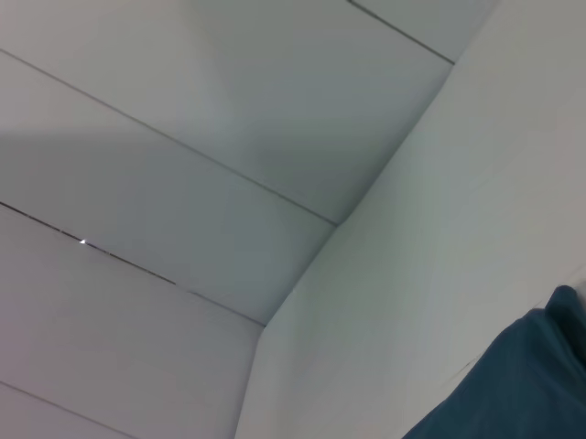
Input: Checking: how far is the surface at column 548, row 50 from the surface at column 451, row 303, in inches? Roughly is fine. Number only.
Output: 13
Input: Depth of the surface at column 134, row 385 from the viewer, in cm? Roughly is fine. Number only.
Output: 112
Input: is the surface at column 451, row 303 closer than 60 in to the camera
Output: Yes.
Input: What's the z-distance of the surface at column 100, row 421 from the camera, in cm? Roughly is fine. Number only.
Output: 105
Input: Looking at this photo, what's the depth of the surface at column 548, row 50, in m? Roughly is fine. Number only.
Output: 0.65
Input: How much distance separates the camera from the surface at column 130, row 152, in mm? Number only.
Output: 1145
